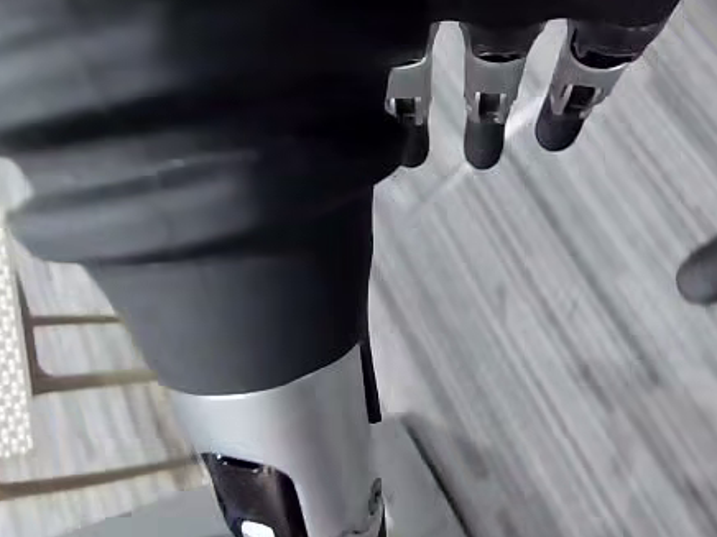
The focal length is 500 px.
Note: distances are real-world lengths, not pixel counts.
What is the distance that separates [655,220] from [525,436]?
328 millimetres

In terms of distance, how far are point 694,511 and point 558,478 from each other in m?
0.157

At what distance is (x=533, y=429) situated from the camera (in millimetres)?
658

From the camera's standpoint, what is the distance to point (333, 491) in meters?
0.072

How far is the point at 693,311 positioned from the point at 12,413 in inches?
32.50

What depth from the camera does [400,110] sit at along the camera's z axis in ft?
0.495

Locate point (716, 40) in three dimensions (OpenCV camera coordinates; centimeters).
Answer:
(39.3, -25.2, 51.8)

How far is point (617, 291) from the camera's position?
1.937 ft

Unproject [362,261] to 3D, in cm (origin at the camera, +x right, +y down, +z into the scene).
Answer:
(0.1, -0.1, 6.9)

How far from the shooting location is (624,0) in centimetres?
8.0

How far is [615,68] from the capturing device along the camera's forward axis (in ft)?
0.384

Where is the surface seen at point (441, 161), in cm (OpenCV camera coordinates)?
(12.7, -16.4, 75.5)

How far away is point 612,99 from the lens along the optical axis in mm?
592

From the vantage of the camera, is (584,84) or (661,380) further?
(661,380)

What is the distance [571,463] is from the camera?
62.5 centimetres

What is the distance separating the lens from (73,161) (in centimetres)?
5.4

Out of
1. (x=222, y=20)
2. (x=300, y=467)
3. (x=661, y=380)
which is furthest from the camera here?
(x=661, y=380)

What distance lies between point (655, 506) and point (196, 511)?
20.36 inches

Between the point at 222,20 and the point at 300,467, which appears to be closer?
the point at 222,20

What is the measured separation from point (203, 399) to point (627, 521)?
68.8 cm

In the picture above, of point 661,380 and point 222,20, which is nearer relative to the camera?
point 222,20

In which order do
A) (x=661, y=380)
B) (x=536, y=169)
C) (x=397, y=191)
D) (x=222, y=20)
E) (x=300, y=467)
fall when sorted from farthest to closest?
(x=397, y=191) > (x=536, y=169) > (x=661, y=380) > (x=300, y=467) > (x=222, y=20)

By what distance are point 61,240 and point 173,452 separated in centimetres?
130.2
